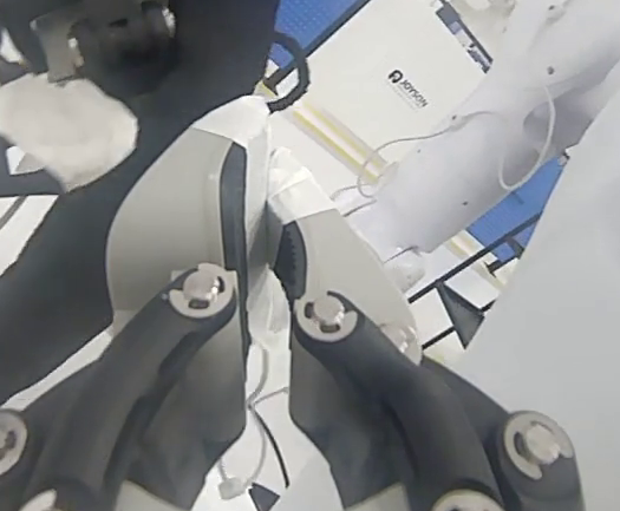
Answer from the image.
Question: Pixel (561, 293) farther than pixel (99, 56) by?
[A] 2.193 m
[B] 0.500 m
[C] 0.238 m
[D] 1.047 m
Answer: C

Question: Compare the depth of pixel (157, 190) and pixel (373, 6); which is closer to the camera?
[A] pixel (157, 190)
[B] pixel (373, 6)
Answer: A

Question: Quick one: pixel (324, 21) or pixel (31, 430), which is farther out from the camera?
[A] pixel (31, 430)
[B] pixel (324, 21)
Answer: B

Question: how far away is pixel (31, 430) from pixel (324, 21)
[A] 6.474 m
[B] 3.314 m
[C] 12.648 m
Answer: B

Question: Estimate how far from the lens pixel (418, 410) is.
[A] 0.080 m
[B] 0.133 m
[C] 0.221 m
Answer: A

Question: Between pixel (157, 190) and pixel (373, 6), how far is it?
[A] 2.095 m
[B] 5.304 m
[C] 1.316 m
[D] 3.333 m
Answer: D

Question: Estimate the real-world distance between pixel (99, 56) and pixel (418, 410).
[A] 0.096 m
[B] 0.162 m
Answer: A

